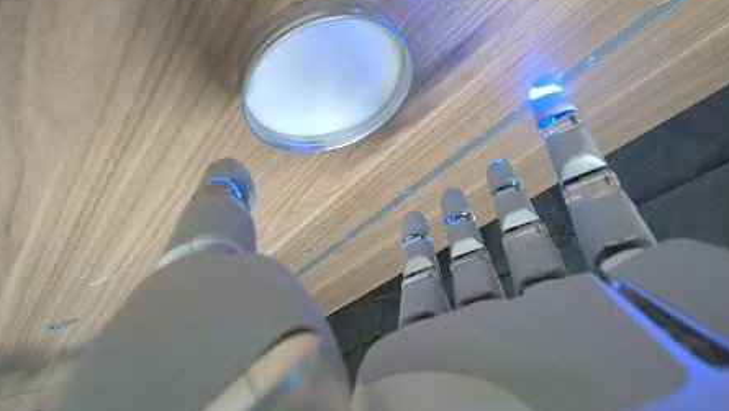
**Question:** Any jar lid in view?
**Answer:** yep

